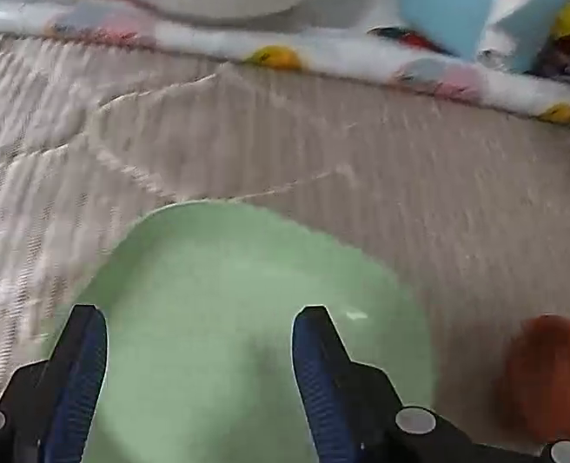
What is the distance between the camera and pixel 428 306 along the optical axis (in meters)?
0.276

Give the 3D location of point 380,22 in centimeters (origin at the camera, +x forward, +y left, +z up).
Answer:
(44.2, -8.9, 18.2)

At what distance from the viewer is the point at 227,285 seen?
0.239 metres

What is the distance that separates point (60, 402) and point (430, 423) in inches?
2.38

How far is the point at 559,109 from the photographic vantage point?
0.396 metres

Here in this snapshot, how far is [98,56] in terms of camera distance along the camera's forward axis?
33.1 cm

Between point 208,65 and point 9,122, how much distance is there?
0.141 metres

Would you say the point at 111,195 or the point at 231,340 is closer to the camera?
the point at 231,340

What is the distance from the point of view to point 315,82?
1.202 feet

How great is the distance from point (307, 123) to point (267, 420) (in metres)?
0.196

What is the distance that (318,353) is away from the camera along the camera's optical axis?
0.103 m

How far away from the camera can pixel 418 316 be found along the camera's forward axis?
8.77 inches

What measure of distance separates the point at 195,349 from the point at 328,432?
138 mm

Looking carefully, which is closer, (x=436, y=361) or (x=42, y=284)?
(x=42, y=284)

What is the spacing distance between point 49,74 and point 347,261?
8.94 inches

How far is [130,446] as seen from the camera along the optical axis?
18.6 centimetres

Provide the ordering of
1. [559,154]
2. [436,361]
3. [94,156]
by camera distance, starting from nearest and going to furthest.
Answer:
[436,361], [94,156], [559,154]

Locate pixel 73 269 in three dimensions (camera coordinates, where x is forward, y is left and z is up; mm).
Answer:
(239, 100, -19)

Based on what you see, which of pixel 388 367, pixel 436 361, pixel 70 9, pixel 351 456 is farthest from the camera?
pixel 70 9

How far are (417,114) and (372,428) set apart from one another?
12.73 inches

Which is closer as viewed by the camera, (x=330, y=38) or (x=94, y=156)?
(x=94, y=156)

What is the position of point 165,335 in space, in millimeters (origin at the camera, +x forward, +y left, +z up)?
(218, 49, -44)

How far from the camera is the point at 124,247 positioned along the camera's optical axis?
21.4 centimetres
